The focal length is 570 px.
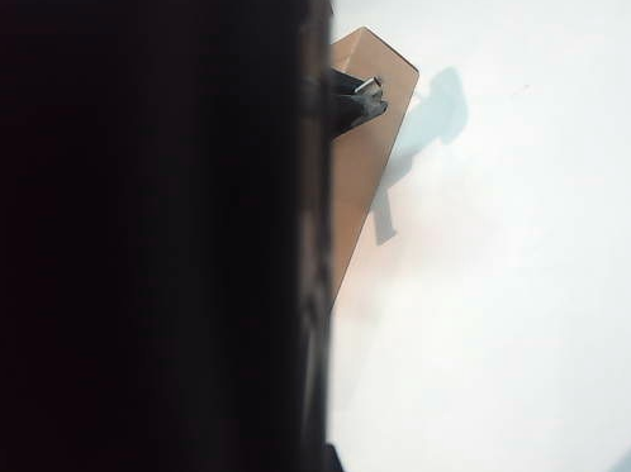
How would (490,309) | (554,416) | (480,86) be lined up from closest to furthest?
(554,416) → (490,309) → (480,86)

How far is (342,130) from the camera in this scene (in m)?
0.428

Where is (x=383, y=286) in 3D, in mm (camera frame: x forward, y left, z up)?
(396, -47, -35)

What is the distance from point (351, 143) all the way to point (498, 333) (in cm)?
20.4

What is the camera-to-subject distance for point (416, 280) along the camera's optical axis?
370 mm

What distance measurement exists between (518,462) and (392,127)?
28.6 cm

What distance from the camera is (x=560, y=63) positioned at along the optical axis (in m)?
0.353

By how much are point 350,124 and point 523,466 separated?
10.12 inches

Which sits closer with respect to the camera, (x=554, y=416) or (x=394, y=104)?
(x=554, y=416)

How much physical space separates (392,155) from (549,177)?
6.58 inches

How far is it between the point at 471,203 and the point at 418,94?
0.152 meters

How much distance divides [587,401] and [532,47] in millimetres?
246

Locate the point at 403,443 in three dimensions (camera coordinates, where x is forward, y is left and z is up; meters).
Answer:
(0.315, -0.049, -0.115)

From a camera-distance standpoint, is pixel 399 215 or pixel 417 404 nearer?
pixel 417 404

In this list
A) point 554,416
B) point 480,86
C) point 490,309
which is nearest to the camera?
point 554,416

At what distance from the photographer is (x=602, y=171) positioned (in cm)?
29.0

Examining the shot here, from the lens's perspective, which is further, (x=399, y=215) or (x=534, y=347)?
(x=399, y=215)

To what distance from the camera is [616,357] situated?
0.786 ft

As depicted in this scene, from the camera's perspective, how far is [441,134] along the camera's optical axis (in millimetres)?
424

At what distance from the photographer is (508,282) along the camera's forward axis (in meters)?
0.306

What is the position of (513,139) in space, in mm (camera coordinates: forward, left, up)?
(357, -124, 60)

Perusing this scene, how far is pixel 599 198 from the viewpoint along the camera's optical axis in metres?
0.284

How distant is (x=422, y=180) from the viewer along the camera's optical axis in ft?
1.368
